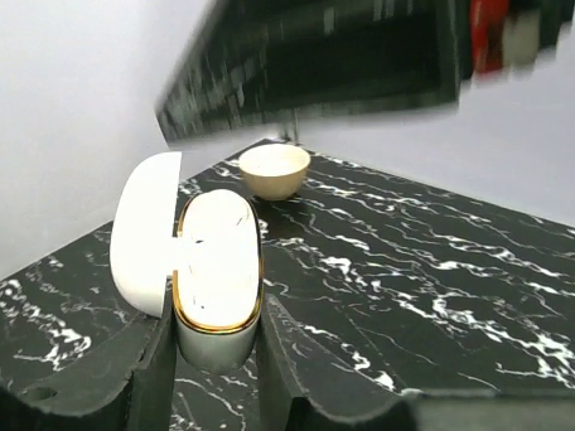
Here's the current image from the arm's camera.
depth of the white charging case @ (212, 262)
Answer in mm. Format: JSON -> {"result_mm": 122}
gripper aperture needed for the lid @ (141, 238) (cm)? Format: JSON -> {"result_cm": 1.5}
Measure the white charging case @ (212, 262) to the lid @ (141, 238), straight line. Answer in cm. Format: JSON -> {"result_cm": 1.8}
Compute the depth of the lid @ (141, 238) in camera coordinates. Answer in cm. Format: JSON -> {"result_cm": 11.9}
